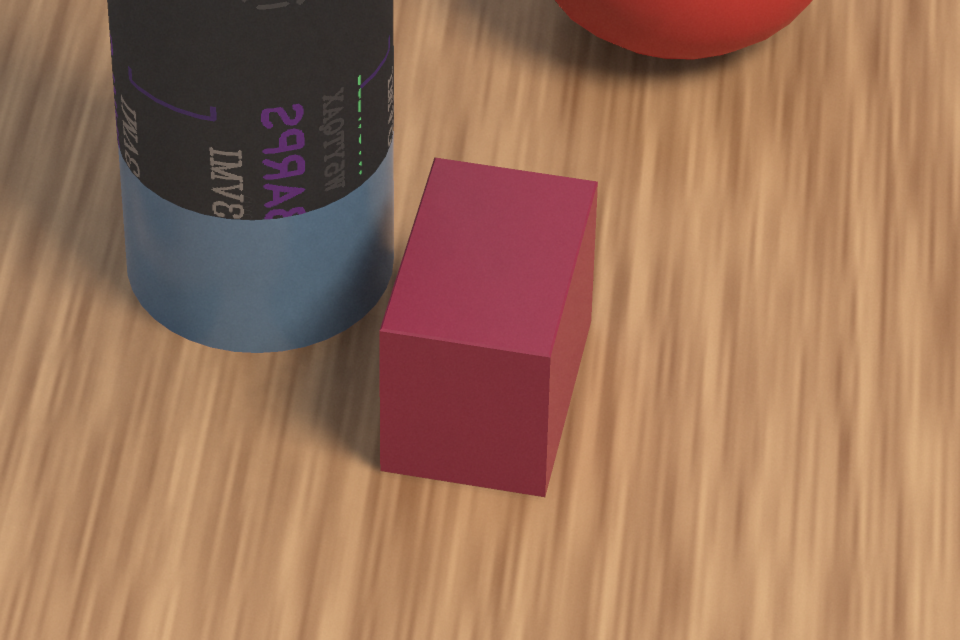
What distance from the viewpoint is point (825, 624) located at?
0.780 meters

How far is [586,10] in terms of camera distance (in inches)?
34.55

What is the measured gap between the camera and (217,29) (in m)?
0.768

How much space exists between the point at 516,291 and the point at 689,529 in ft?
0.206

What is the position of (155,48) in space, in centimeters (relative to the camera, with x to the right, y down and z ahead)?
(-6.6, -5.6, 78.0)

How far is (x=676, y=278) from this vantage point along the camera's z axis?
2.795ft

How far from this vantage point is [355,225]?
2.690ft

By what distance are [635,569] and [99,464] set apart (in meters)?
0.117

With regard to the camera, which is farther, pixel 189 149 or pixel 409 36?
pixel 409 36

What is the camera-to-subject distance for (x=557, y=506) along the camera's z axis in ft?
2.633

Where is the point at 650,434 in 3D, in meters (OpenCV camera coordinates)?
(0.037, 0.025, 0.818)

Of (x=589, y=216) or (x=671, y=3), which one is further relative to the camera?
(x=671, y=3)

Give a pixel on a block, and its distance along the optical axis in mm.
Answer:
(487,326), 779 mm

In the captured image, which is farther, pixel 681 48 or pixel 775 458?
pixel 681 48

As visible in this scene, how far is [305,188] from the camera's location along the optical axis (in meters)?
0.802

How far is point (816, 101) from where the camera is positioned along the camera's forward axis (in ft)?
2.936

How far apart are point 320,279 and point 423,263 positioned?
0.125 ft
